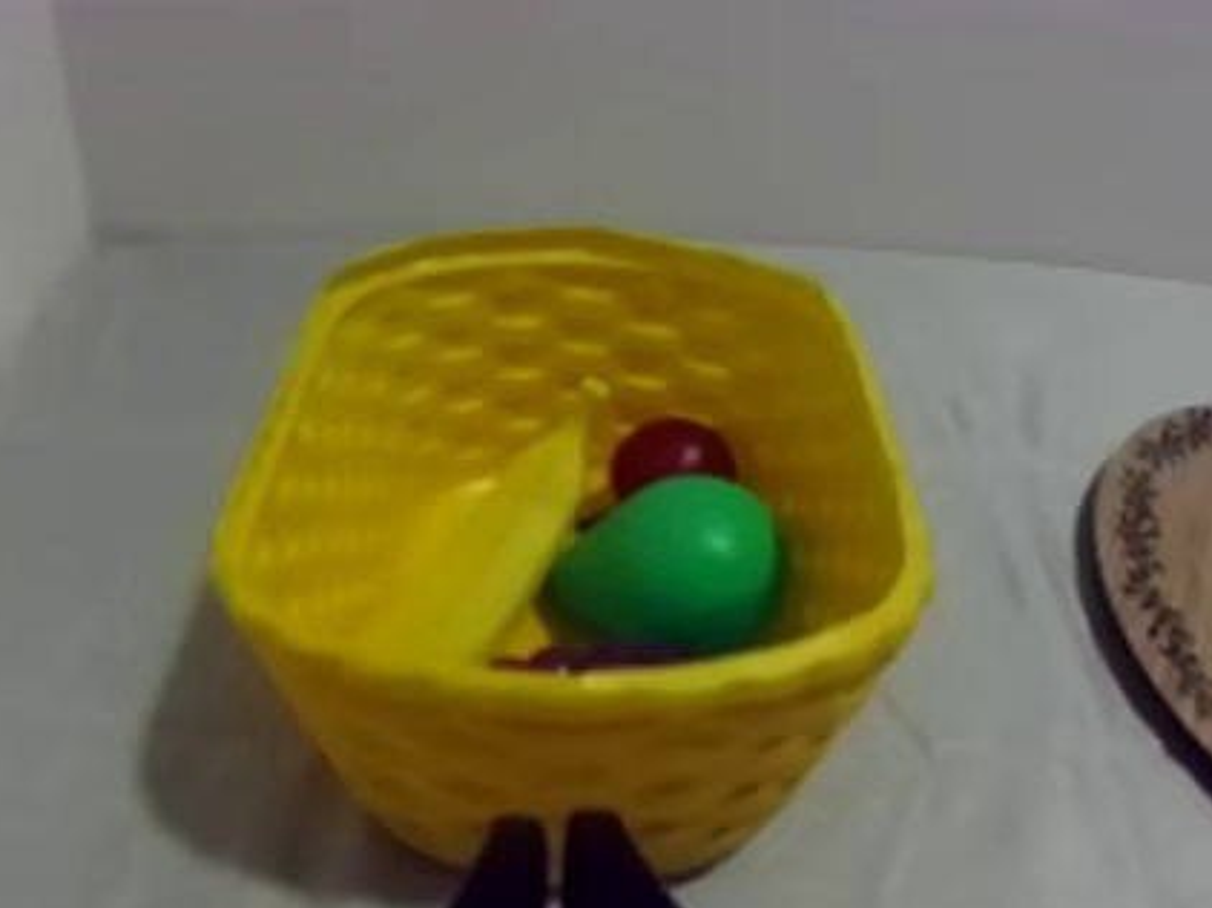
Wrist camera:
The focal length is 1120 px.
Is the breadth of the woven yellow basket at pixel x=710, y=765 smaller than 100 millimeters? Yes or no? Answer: No
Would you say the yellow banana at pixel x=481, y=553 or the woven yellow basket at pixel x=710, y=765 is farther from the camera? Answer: The yellow banana
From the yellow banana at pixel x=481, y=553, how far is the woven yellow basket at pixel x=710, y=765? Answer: 139 millimeters
